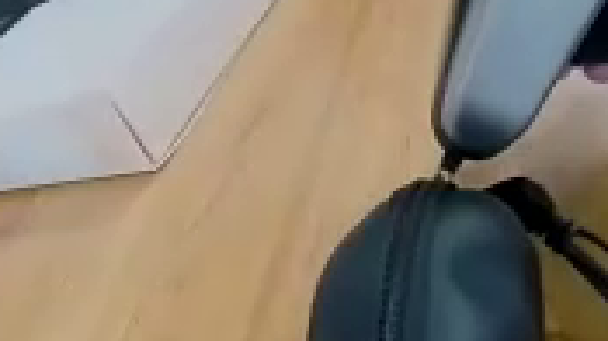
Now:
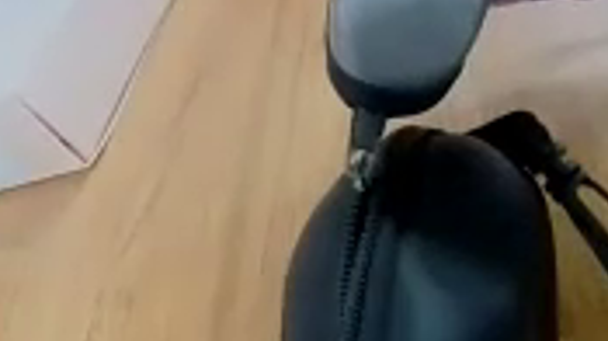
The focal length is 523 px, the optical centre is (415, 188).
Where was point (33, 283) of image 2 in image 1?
[86, 266]
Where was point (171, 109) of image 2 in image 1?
[238, 131]
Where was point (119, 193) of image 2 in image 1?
[181, 196]
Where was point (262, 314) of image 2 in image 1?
[303, 305]
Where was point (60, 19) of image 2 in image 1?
[150, 38]
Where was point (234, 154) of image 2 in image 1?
[292, 172]
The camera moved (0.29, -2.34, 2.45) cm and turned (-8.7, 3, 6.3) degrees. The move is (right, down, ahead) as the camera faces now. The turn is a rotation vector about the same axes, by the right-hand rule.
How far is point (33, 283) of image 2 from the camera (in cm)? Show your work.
Match in image 1: (86, 266)
Lens distortion: too large to triangulate
Depth by eye ≈ 22.5 cm
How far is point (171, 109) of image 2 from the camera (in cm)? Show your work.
Match in image 1: (238, 131)
Lens distortion: too large to triangulate
Depth by eye ≈ 25.9 cm
